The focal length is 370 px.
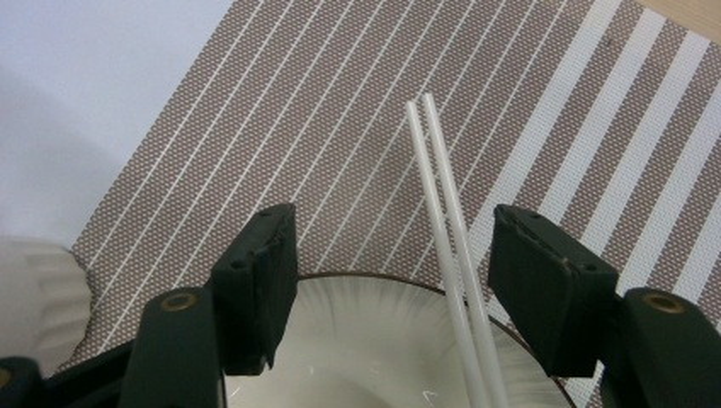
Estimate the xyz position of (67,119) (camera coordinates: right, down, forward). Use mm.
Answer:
(-139, -40, 174)

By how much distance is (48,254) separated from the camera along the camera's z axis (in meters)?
0.149

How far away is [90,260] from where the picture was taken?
0.166 metres

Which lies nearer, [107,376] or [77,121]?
[107,376]

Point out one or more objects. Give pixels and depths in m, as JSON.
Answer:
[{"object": "dark-rimmed ribbed dish", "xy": [357, 340], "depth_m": 0.157}, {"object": "ribbed white cup", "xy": [34, 298], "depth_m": 0.131}]

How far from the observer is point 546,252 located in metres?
0.075

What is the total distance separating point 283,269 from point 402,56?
0.130 metres

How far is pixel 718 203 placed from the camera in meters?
0.167

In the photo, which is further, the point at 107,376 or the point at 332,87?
the point at 332,87

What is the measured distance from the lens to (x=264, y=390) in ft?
0.504

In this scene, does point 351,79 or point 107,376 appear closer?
point 107,376

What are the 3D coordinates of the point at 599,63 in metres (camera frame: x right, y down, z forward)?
(0.113, -0.067, 0.174)

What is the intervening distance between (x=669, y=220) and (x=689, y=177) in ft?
0.073

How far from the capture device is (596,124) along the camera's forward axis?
0.171 m

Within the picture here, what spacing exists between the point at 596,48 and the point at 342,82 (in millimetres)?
122

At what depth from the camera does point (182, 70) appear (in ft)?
0.579

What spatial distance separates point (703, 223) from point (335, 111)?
0.572ft

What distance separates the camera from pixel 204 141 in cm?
17.2
